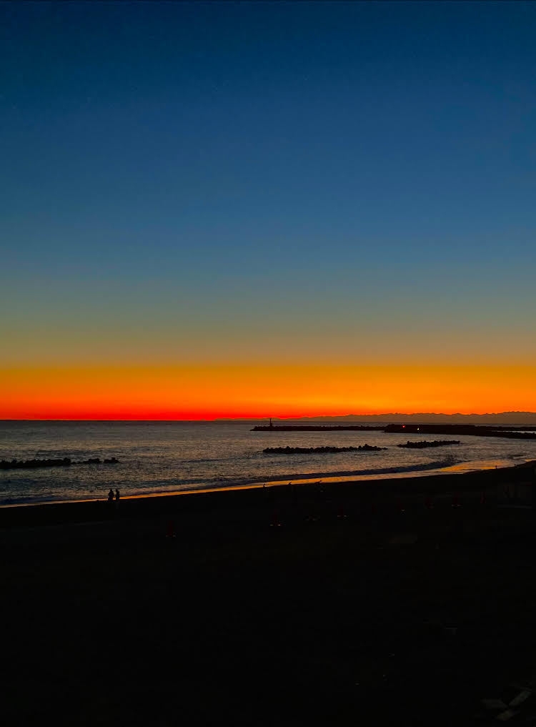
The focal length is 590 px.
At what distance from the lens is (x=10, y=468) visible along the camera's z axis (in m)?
64.1

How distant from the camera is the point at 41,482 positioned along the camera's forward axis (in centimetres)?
4991

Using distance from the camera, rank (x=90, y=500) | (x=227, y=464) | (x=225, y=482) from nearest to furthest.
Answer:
(x=90, y=500), (x=225, y=482), (x=227, y=464)

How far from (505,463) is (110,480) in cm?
4693

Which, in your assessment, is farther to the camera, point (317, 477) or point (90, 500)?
point (317, 477)

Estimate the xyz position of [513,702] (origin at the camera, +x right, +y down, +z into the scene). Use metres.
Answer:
(3.10, 4.28, 7.40)

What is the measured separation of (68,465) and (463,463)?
47452mm

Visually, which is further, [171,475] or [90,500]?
[171,475]

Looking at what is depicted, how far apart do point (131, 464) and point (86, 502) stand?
41001 mm

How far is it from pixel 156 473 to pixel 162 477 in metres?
4.25

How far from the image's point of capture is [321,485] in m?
39.2

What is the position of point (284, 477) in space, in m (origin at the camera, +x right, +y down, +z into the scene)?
(1.54, 10.46, 53.59)

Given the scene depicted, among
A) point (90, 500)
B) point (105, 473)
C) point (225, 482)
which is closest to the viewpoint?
point (90, 500)

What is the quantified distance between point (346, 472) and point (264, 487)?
20605 millimetres

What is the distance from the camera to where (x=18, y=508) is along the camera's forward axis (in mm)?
30422

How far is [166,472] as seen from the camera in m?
60.6

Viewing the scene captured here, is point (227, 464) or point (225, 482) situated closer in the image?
point (225, 482)

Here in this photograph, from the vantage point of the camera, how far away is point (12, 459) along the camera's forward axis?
259 feet

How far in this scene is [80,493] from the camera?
41781mm

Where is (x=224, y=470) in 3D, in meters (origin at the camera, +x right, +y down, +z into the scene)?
(-4.59, 11.38, 62.19)

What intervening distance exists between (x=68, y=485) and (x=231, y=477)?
1428 cm

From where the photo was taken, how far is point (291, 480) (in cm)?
5003

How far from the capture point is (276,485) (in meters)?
45.1
